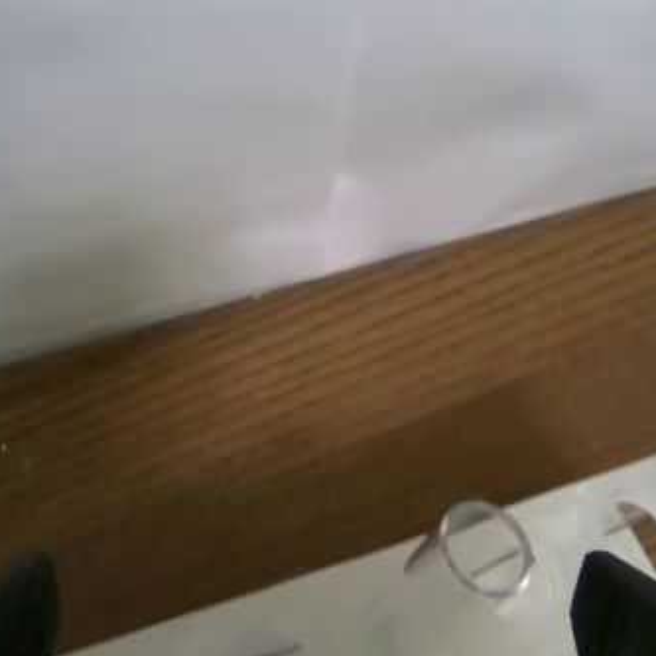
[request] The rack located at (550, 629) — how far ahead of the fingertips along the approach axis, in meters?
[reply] About 0.032 m, forward only.
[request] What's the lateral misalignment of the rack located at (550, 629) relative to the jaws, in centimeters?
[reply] About 5.3 cm right.
